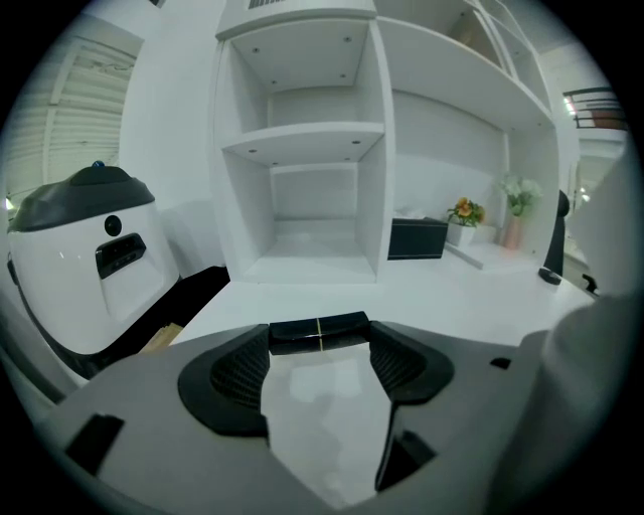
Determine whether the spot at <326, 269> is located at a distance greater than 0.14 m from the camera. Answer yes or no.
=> yes
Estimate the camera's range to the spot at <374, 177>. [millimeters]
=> About 247 mm from the camera.
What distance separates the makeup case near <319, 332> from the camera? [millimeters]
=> It's about 90 mm away.
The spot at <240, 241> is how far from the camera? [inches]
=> It's roughly 10.9 in from the lens.
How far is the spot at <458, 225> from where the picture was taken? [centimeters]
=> It's 36.7 cm away.
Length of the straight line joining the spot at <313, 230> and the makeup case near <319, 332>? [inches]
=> Approximately 15.6 in.
